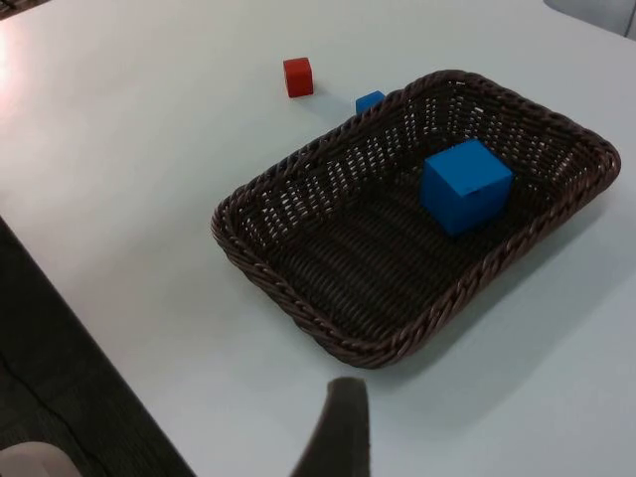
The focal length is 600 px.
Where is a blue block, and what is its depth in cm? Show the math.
Pixel: (464, 189)
Edges: (423, 206), (504, 165)
Size in the image = sqrt((504 - 423)**2 + (206 - 165)**2) = 91 px
Physical size ~ 7.5 cm
Depth = focal length * physical size / size in the image = 600 * 7.5 / 91 = 49.5 cm
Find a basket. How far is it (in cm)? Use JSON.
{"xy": [330, 231], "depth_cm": 52.9}
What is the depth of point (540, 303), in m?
0.476
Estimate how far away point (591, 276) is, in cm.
49.1
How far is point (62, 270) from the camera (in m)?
0.530
